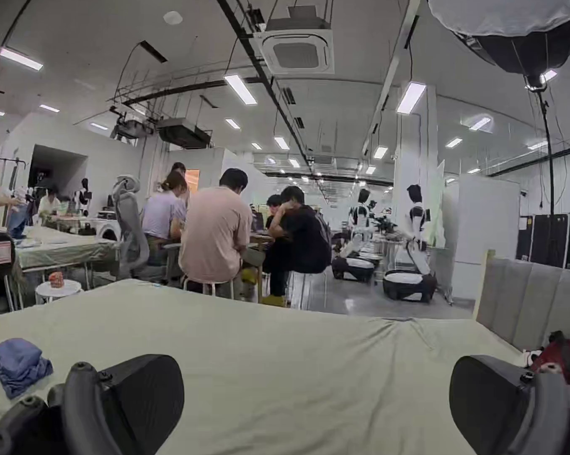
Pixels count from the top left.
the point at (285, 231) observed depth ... 194 centimetres
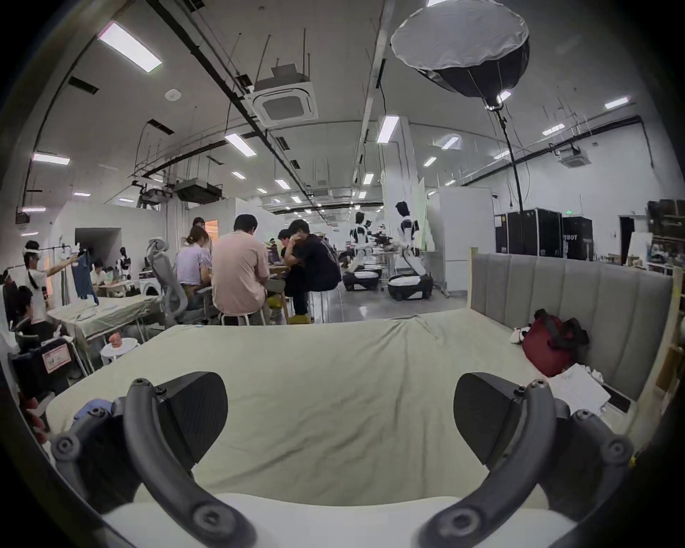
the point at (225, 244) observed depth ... 139 centimetres
